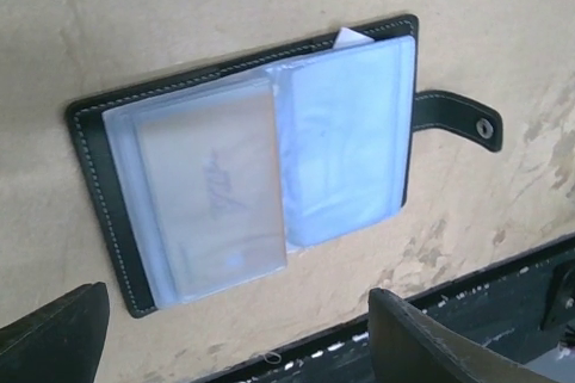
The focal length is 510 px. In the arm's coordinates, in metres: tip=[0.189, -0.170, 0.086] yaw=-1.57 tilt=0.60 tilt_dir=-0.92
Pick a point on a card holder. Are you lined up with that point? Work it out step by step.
Card holder: at (155, 285)
Where the gripper would land if lowered straight down: (156, 199)
Gap right in the image ≈ -0.003 m
Gap up in the image ≈ -0.043 m
Image right, in the arm's axes = (cos(yaw), sin(yaw)) = (cos(-1.57), sin(-1.57)) = (0.001, -1.000)
Image up, in the arm's axes = (-sin(yaw), cos(yaw)) = (1.000, 0.001)
Move = gap right × image right + gap up × image up = -0.003 × (0.001, -1.000) + (-0.043) × (1.000, 0.001) = (-0.043, 0.003) m
New position = tip + move = (0.189, -0.170) + (-0.043, 0.003) = (0.146, -0.167) m
Length of the move = √((-0.043)² + 0.003²) = 0.043 m
Lined up (within 0.02 m)? 0.043 ≥ 0.02, so no
